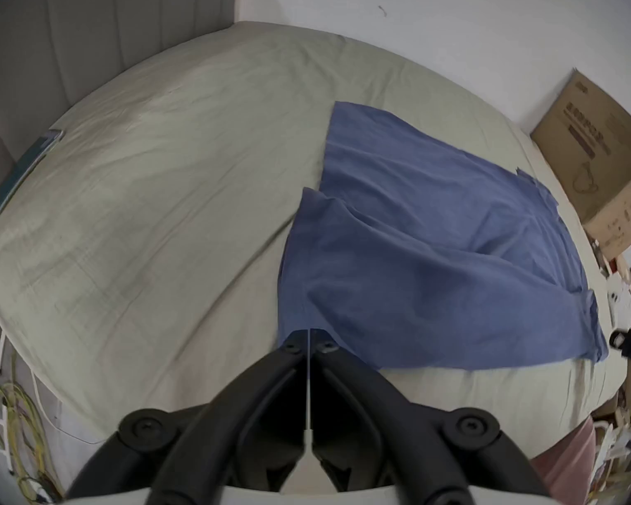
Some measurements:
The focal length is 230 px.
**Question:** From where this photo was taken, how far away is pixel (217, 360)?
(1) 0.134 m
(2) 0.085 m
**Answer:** 1

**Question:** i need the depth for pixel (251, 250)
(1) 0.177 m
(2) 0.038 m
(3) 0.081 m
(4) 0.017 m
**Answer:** 1

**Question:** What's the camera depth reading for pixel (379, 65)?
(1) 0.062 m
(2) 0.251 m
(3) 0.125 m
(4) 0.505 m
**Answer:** 4

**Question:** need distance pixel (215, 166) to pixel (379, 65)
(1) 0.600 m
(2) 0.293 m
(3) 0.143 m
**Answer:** 1

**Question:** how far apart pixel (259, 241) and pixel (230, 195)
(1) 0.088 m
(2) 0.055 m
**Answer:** 2

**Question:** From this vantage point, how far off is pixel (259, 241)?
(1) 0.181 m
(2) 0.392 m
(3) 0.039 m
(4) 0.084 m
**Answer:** 1

